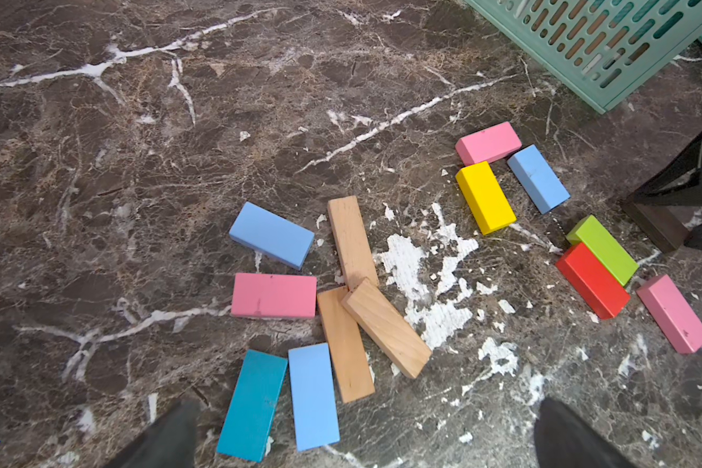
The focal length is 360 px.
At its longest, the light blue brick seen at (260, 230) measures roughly 0.061 m.
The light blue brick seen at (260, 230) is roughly 0.030 m across.
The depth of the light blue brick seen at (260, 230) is 0.281 m.
